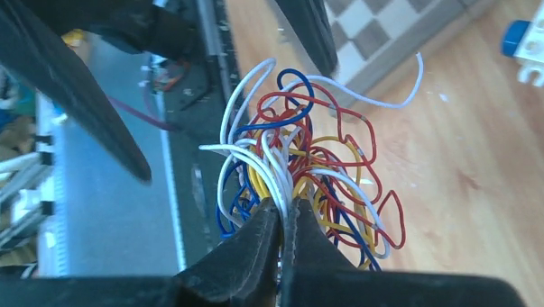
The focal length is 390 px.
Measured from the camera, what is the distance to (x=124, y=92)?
0.686 metres

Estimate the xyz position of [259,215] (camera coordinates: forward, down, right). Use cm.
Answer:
(12.2, 2.0, -0.4)

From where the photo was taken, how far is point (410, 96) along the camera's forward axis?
1.120 feet

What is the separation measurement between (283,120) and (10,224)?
1.002m

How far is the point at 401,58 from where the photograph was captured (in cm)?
32.7

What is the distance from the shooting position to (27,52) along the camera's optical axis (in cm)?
12.6

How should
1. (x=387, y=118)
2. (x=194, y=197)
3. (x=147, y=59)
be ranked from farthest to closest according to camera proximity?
1. (x=147, y=59)
2. (x=194, y=197)
3. (x=387, y=118)

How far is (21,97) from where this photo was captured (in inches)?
110.55

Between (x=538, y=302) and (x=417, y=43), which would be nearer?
(x=538, y=302)

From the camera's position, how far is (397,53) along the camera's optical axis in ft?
1.081

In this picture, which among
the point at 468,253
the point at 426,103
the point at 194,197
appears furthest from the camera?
the point at 194,197

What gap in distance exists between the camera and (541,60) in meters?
0.252

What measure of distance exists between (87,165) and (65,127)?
149 millimetres

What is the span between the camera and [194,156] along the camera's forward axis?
527mm

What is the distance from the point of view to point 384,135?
13.92 inches

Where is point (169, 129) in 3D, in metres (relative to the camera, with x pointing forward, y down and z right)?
(0.575, -0.035, -0.148)

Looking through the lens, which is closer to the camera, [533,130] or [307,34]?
[307,34]

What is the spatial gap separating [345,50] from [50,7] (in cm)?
26.3

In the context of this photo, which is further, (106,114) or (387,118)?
(387,118)

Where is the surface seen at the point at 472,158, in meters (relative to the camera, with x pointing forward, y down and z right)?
(0.299, 0.004, 0.160)

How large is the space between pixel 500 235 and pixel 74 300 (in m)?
0.311

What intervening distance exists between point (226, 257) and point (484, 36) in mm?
310

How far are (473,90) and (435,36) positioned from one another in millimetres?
54
